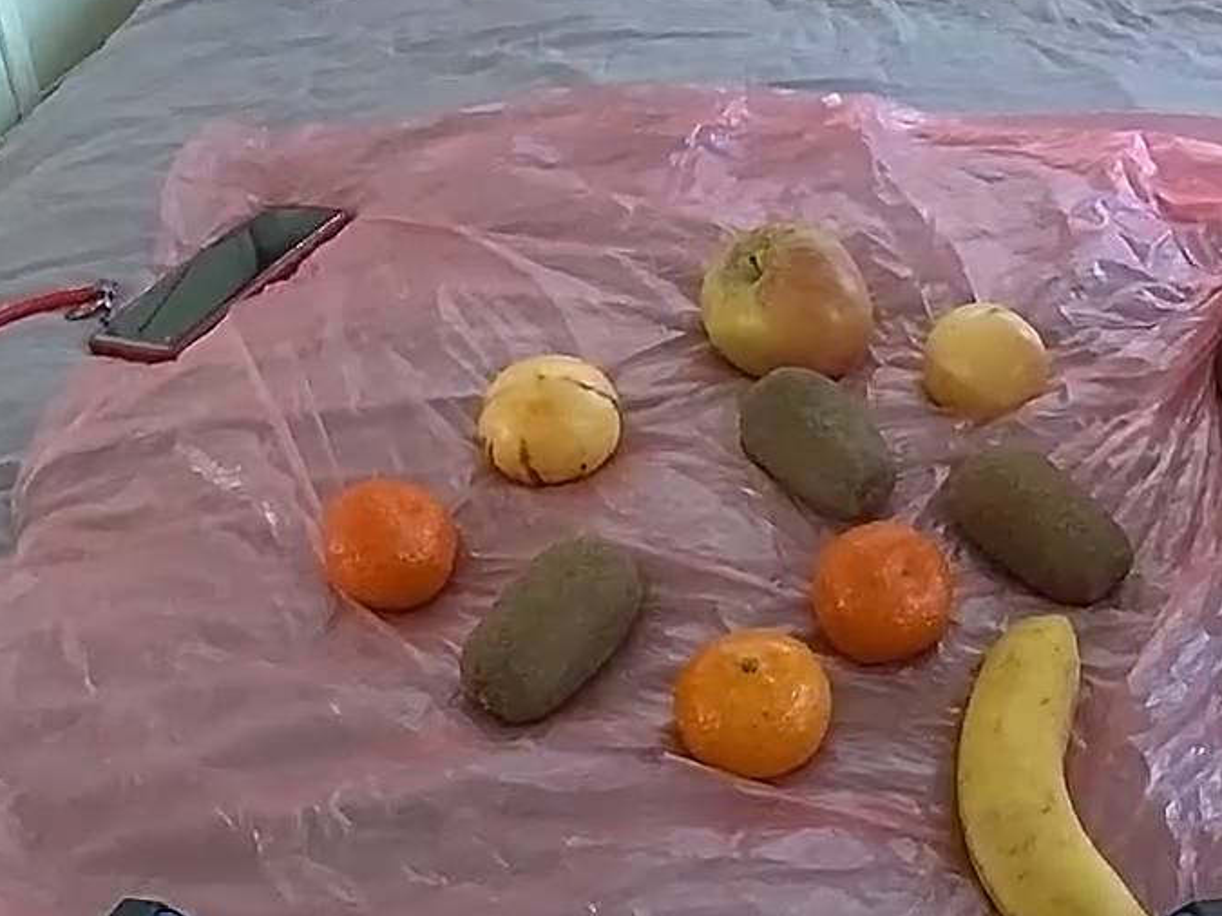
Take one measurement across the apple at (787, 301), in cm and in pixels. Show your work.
True size ≈ 7.3 cm
Edges: (697, 301), (871, 301)
Size in the image = 871 − 697 = 174 px
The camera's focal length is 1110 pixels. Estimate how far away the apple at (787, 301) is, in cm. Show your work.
Distance from the camera = focal length × true size ÷ size in the image = 1110 × 7.3 ÷ 174 = 46.6 cm
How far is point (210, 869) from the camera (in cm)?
29.4
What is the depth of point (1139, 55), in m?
0.770
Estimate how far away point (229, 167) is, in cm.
65.3
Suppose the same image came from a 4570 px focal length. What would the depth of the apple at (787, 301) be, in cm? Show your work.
Distance from the camera = focal length × true size ÷ size in the image = 4570 × 7.3 ÷ 174 = 191.7 cm
